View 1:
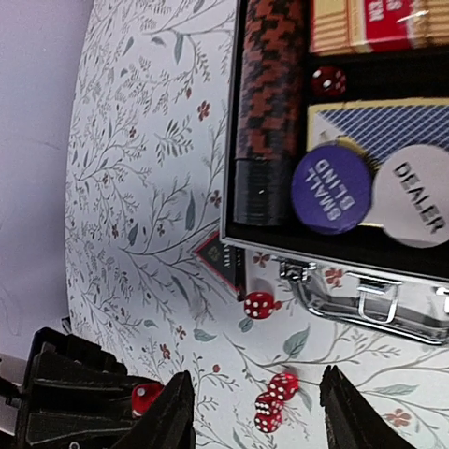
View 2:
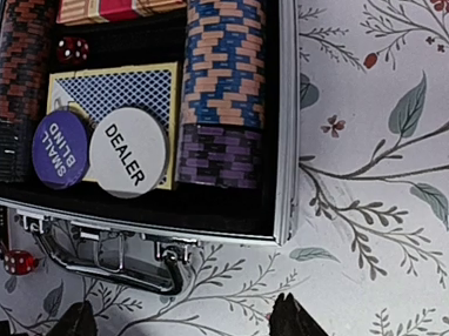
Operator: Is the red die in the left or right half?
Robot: left
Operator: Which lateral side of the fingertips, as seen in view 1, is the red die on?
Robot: right
